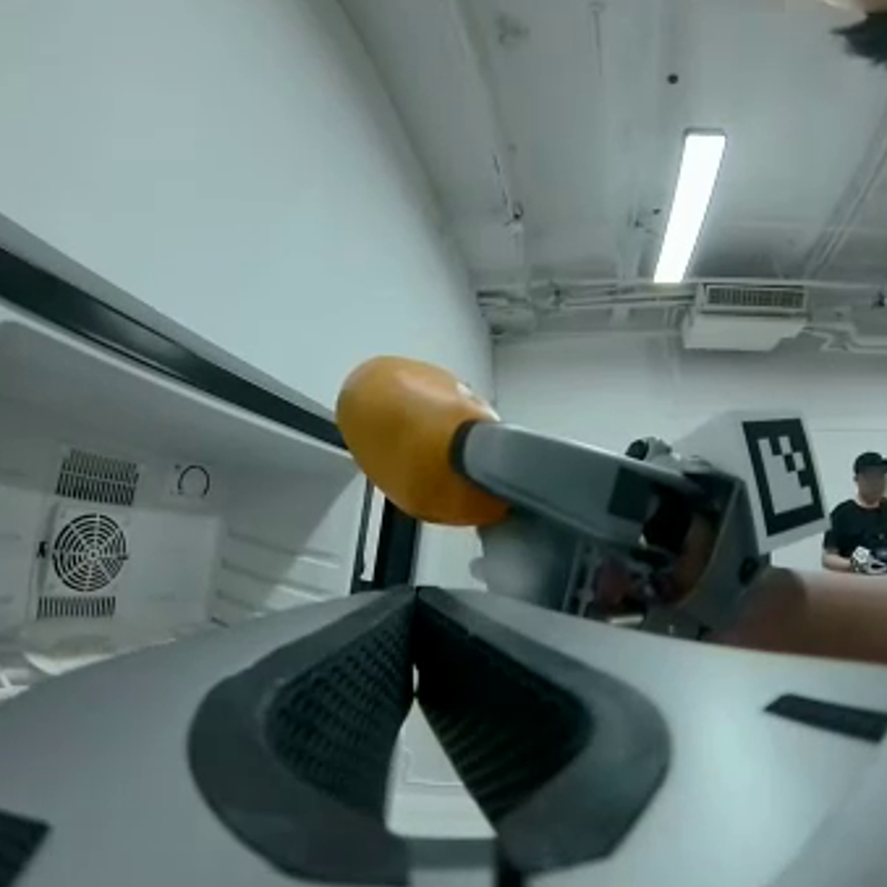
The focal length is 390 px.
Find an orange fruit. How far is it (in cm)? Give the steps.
Position in the image: (409, 443)
Edges: (407, 360), (430, 521)
Size in pixels = sqrt((430 - 407)^2 + (521 - 360)^2) = 163 px
Actual size: about 6.7 cm
Distance = focal length * actual size / size in pixels = 390 * 6.7 / 163 = 16.0 cm
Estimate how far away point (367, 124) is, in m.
1.720
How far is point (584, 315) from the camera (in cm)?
369.6
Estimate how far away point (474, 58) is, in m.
1.557
